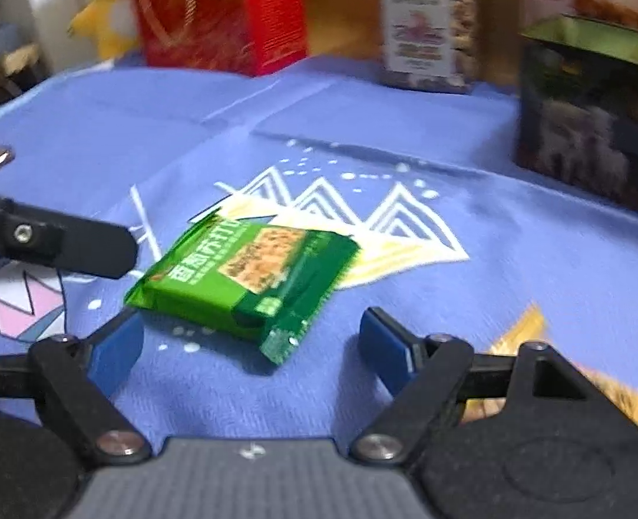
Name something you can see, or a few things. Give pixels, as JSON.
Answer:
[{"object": "yellow snack packet", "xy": [626, 400]}]

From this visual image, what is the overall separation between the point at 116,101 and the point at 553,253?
1.377ft

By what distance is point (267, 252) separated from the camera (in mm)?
175

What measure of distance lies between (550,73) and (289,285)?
19.1 cm

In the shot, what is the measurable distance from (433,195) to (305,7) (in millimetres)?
382

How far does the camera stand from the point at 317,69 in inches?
17.21

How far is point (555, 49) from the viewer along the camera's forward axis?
0.201 meters

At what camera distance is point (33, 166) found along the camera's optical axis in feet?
1.011

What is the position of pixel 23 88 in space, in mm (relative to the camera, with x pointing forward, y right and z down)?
(619, -528, -304)

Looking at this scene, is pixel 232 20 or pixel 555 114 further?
pixel 232 20

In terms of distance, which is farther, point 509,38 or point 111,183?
point 509,38

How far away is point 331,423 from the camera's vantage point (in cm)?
13.6

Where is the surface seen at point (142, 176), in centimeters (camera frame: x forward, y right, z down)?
(27.2, -11.7, -5.5)

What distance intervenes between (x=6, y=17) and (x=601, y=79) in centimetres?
96.2

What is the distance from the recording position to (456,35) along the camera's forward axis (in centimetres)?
34.0

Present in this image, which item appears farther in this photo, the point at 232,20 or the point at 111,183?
the point at 232,20

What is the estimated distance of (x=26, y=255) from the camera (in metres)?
0.105

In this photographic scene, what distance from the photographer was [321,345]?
0.531 feet
